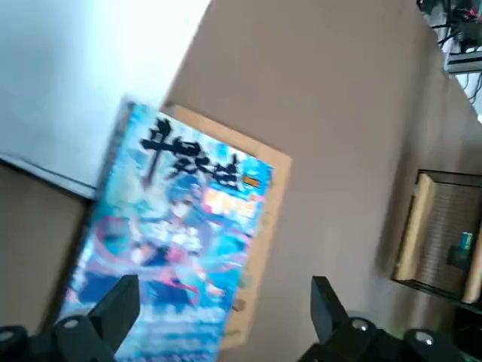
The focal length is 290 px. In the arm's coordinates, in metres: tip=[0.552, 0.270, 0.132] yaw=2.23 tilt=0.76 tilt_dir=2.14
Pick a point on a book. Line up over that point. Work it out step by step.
Book: pixel (169, 245)
Going straight down, the gripper lands at: (150, 235)
Error right in the picture ≈ 0.015 m
Error up in the picture ≈ -0.012 m
Picture right, in the arm's axes = (cos(yaw), sin(yaw)) = (cos(2.23), sin(2.23)) = (-0.612, 0.790)
Picture up, in the arm's axes = (-sin(yaw), cos(yaw)) = (-0.790, -0.612)
Move = error right × picture right + error up × picture up = 0.015 × (-0.612, 0.790) + (-0.012) × (-0.790, -0.612) = (0.000, 0.019) m
New position = tip + move = (0.552, 0.270) + (0.000, 0.019) = (0.552, 0.289) m
Length of the move = √(0.000² + 0.019²) = 0.019 m
Lined up before moving (within 0.02 m)? 0.019 < 0.02, so yes
